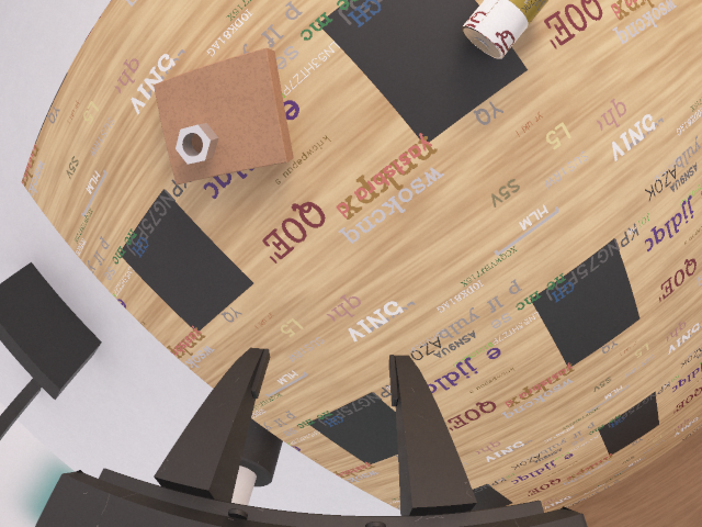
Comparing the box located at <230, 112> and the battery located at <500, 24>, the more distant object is the box.
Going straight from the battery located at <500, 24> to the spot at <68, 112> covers 370 millimeters.
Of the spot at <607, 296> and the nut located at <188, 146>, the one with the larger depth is the spot at <607, 296>.
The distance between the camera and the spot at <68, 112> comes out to 239 millimeters.
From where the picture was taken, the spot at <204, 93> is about 212 millimeters away.
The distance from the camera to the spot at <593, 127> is 214 millimeters.
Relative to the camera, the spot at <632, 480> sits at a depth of 423 millimeters.
